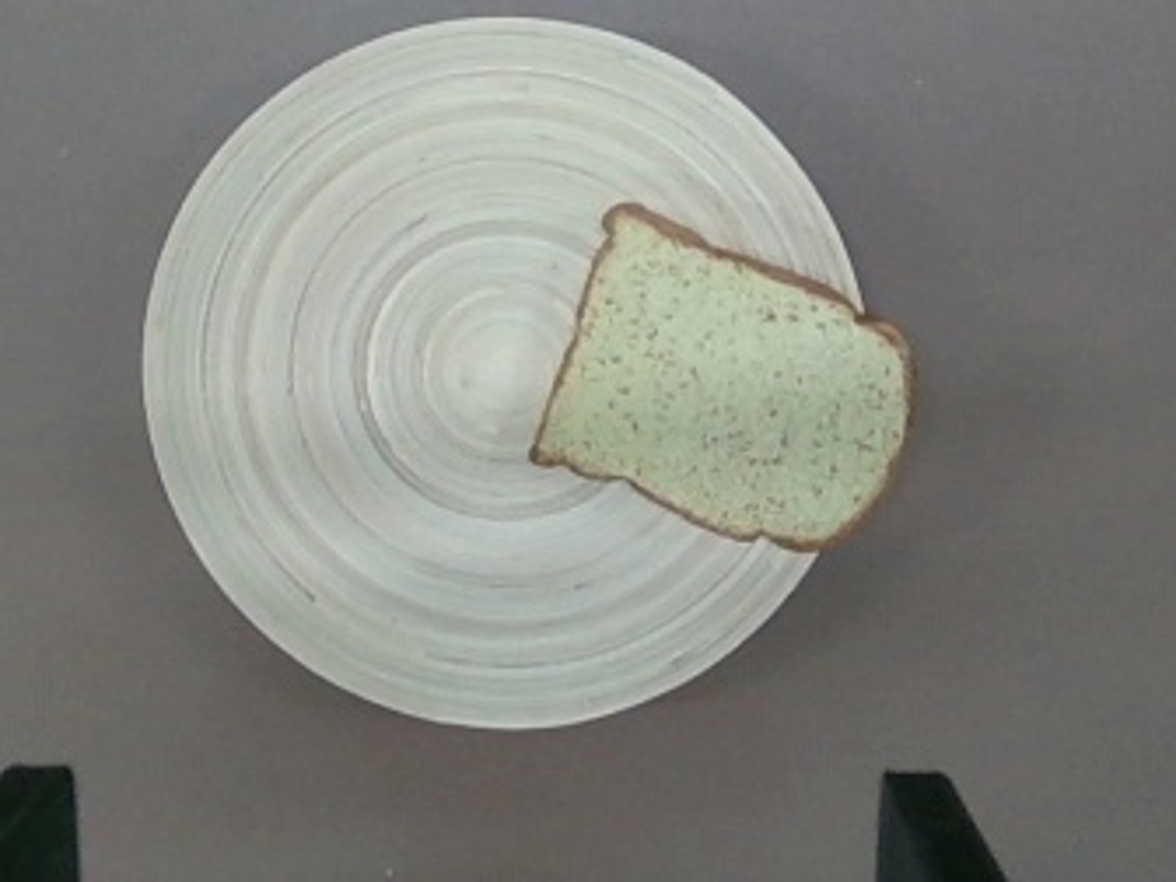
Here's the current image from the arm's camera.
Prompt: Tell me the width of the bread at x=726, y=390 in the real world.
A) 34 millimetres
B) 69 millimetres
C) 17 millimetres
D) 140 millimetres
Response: D

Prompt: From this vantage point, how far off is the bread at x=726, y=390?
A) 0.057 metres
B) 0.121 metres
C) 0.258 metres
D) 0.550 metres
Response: D

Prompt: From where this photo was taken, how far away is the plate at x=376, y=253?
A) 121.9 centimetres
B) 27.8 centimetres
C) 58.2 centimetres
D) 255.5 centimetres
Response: C

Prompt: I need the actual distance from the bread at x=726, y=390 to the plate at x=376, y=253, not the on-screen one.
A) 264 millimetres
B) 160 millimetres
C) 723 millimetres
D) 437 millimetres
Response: B

